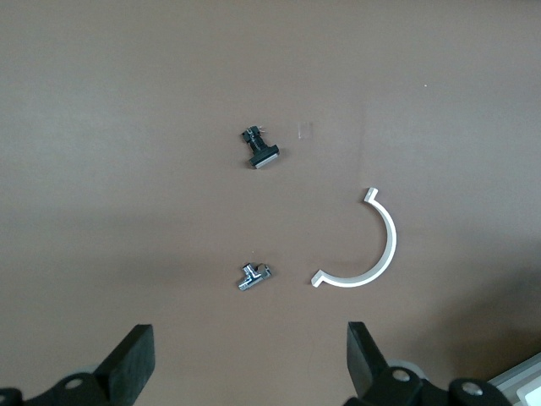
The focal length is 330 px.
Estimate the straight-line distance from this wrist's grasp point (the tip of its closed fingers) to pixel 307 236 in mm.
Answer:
407

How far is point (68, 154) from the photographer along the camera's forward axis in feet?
1.76

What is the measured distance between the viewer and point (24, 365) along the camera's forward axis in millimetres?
573

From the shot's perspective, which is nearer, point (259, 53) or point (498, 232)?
point (259, 53)

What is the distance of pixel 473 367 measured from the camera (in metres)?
0.60

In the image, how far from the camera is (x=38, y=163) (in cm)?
53.7

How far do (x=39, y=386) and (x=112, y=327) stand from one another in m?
0.17

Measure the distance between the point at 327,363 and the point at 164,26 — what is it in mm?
639

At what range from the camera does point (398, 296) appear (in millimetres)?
584

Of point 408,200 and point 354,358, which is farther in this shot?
point 408,200

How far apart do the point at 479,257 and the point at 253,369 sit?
454 mm

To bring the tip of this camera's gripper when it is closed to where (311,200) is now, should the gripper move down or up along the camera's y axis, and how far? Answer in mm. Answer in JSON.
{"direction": "up", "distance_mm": 72}

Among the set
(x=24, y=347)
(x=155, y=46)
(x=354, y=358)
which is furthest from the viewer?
(x=24, y=347)

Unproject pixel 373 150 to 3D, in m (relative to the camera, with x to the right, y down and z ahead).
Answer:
(0.169, -0.096, 0.553)

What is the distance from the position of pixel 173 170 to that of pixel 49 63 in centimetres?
25.8

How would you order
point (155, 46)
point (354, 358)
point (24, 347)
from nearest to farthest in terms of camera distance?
point (354, 358) < point (155, 46) < point (24, 347)

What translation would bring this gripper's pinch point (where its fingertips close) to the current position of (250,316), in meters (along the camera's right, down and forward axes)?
(-0.029, 0.132, 0.414)

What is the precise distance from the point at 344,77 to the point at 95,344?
2.066ft

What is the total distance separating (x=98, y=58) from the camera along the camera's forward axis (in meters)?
0.52

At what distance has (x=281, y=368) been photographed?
59.1 cm

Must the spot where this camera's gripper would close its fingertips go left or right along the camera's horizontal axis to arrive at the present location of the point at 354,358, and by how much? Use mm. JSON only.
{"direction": "right", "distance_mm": 45}

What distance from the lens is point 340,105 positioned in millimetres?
543

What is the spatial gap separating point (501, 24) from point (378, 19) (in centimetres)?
20.6

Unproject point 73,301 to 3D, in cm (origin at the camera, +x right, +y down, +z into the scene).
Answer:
(-34.6, 16.5, 56.4)

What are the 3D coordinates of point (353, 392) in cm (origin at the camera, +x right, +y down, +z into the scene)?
(14.9, 34.5, 60.2)

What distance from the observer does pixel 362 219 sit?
0.56 m
